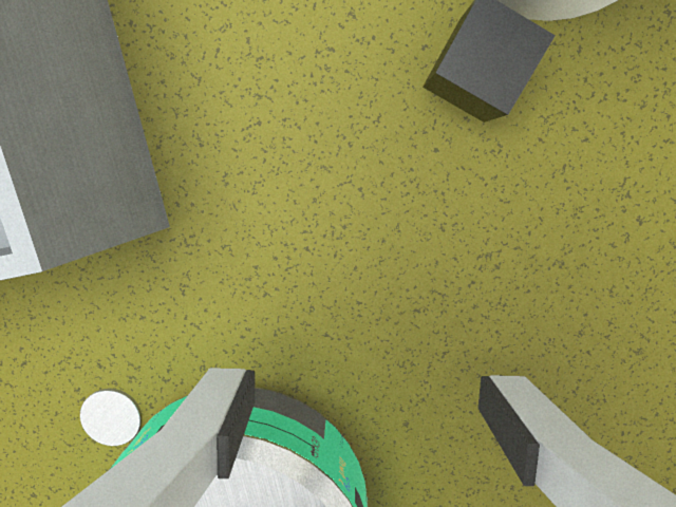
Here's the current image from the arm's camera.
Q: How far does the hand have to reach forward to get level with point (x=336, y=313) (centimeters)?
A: 3.2 centimetres in the pointing direction.
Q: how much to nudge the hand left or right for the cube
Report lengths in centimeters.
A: About 3.0 centimetres to the right.
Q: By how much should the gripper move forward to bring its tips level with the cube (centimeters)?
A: Something like 1.0 centimetres.
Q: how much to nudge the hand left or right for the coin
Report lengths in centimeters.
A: About 8.4 centimetres to the left.
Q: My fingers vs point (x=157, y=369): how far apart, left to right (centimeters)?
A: That's 6.8 centimetres to the left.
